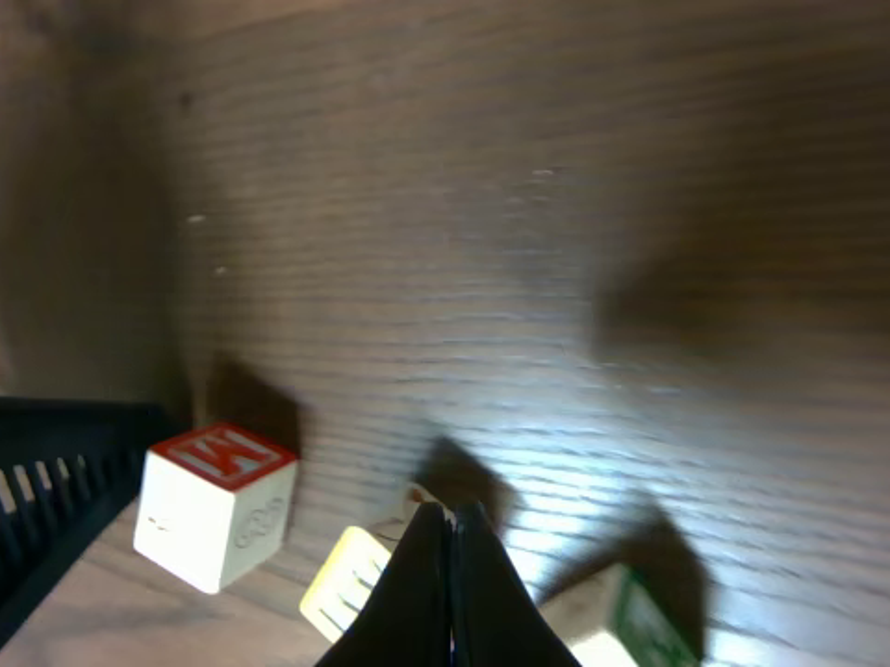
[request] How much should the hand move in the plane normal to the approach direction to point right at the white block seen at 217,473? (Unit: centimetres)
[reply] 5.7 to the left, then 2.6 down
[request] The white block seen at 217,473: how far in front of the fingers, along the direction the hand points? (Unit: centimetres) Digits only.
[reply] 5.3
